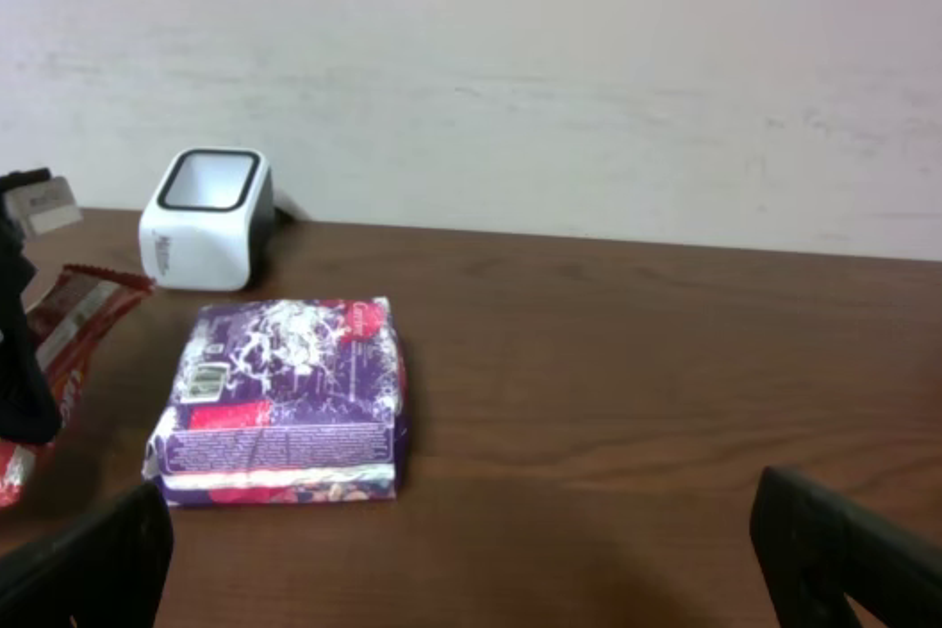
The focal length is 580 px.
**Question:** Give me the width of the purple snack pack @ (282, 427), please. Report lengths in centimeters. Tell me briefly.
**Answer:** For the purple snack pack @ (282, 427), the width is 11.1 cm.

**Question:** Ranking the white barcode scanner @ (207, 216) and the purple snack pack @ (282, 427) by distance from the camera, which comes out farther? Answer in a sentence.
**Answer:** Between the white barcode scanner @ (207, 216) and the purple snack pack @ (282, 427), the more distant from the lens is the white barcode scanner.

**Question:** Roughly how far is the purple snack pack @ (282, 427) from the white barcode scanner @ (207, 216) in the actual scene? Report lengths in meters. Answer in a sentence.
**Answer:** Between the purple snack pack @ (282, 427) and the white barcode scanner @ (207, 216), the distance is 0.253 m.

